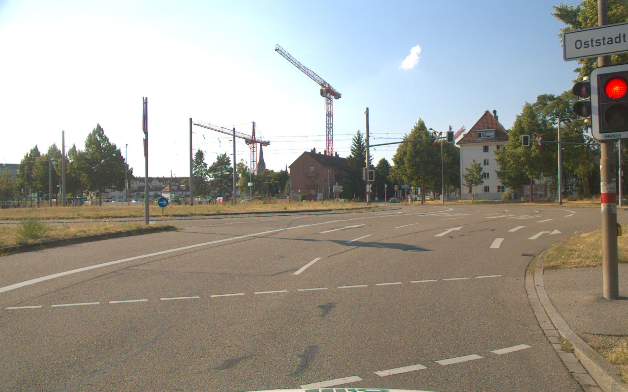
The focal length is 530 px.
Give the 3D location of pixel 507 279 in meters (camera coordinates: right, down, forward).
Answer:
(3.37, 1.49, 9.45)

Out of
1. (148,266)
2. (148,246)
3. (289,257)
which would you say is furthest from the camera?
(148,246)

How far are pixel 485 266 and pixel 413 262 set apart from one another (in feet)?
4.98

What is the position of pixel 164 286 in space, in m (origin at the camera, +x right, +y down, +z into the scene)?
(-2.55, 1.47, 8.69)

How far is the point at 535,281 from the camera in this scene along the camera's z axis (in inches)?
369

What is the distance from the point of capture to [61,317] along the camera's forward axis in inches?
257

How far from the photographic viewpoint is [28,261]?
1191 centimetres

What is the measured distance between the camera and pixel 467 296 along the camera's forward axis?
25.9ft

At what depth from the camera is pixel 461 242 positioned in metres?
16.1

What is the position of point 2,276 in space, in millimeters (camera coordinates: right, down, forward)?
(-5816, 1463, 9707)

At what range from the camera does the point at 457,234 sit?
1850 centimetres

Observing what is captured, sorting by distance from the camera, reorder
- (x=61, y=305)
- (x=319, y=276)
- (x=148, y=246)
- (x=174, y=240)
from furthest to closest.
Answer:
1. (x=174, y=240)
2. (x=148, y=246)
3. (x=319, y=276)
4. (x=61, y=305)

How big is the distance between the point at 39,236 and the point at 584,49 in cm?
1465

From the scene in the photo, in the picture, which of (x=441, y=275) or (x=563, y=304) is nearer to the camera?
(x=563, y=304)

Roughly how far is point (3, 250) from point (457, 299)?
11124mm

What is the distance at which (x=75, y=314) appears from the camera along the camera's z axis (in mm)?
6643

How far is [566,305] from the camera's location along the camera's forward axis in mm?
7327

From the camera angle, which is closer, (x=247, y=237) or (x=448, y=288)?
(x=448, y=288)

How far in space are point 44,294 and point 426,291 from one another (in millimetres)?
5825

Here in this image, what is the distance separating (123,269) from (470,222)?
18145 mm

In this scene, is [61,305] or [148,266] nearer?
[61,305]

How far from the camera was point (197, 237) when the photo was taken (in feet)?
59.6

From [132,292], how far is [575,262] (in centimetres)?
863
